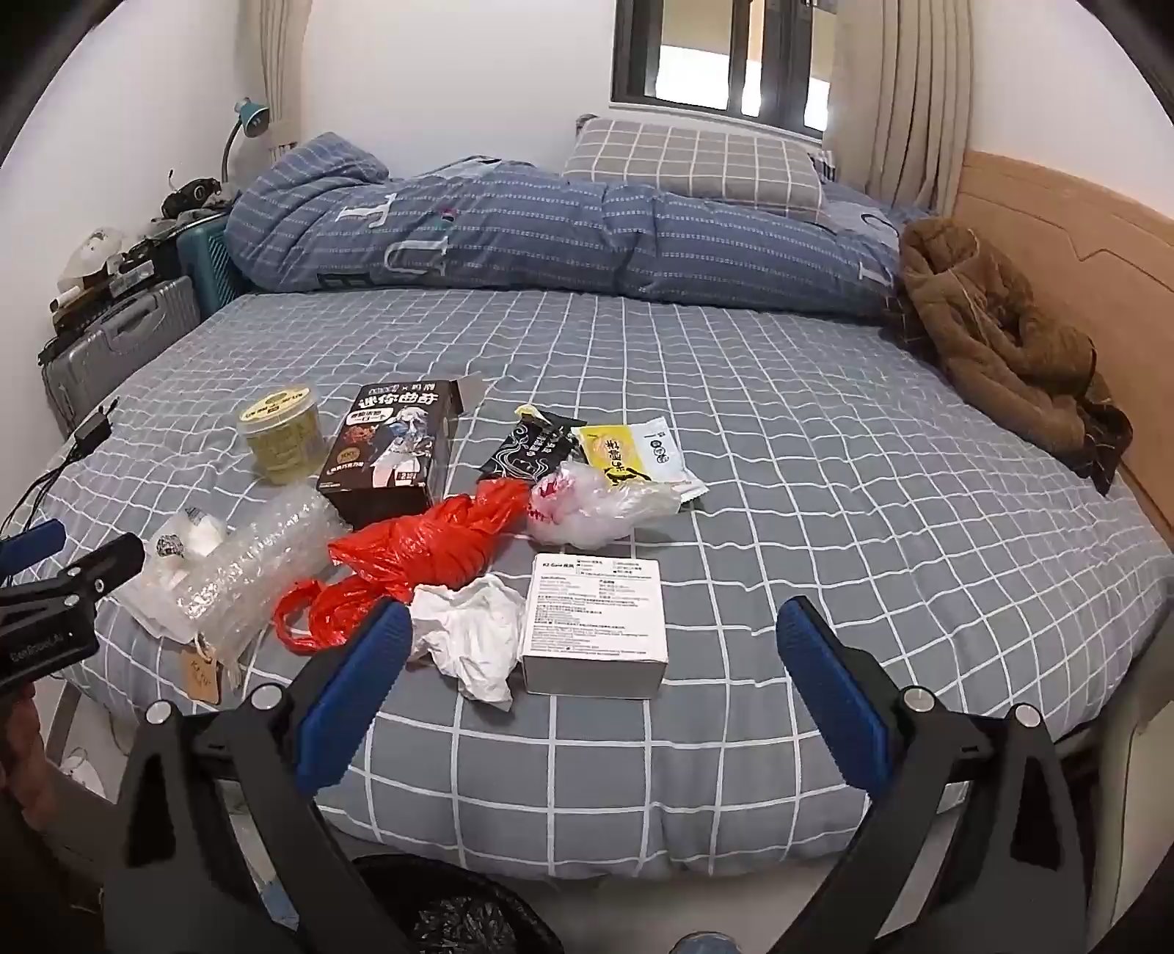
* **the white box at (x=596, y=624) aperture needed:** 0.072 m
